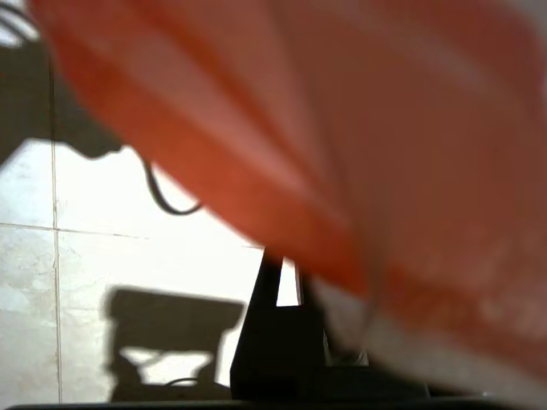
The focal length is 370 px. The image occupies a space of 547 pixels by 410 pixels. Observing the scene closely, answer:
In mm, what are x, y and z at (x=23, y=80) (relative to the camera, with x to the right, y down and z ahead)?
(-207, -103, 320)

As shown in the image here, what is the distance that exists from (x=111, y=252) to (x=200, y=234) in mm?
95

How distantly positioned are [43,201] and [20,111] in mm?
86

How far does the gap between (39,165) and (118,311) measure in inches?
7.35

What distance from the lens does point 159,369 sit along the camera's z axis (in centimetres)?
49.3

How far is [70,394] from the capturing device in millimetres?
497

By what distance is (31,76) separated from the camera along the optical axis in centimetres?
31.9

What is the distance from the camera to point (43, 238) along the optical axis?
1.263ft

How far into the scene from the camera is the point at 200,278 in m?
0.434

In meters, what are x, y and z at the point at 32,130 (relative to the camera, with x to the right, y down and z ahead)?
(-0.211, -0.066, 0.338)

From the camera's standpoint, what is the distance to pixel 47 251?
392mm

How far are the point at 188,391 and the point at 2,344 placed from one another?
231 millimetres

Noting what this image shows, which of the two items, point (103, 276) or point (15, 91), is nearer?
point (15, 91)

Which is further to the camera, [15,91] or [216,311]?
[216,311]

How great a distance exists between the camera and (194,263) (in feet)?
1.390

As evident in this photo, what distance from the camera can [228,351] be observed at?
1.620 ft

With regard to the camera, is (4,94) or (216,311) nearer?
(4,94)

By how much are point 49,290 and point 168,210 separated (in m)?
0.162

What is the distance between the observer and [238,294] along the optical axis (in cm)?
45.3

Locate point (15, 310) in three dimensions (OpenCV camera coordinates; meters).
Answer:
(-0.283, 0.116, 0.421)

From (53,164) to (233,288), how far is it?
0.228 metres
